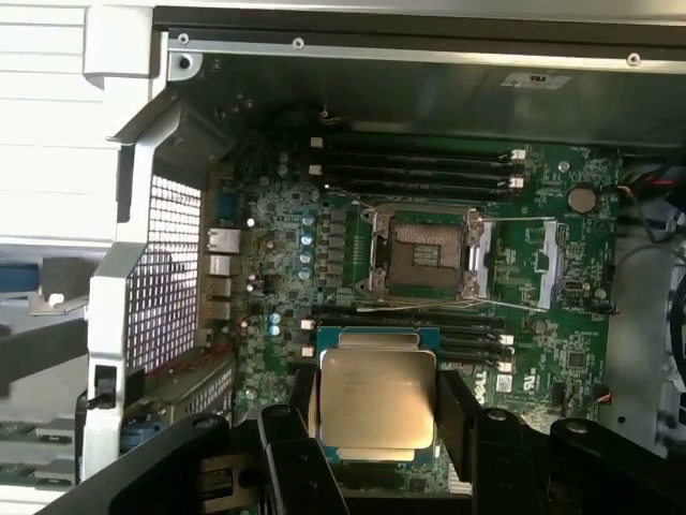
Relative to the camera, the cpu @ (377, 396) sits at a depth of 13.7 centimetres.
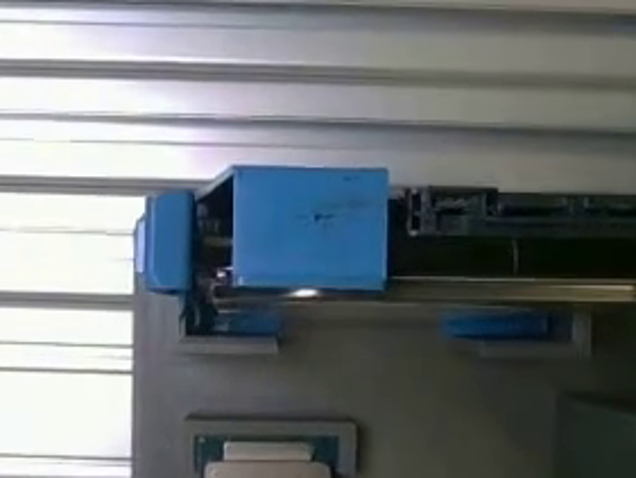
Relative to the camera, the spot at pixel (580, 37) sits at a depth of 32.6 centimetres.
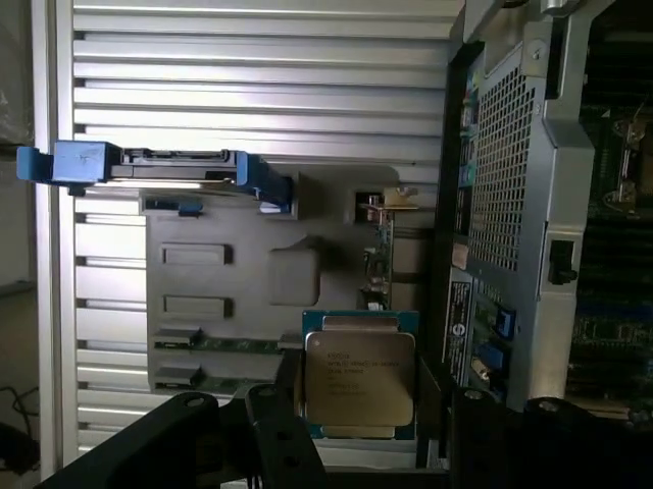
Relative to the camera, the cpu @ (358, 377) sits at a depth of 13.7 centimetres.
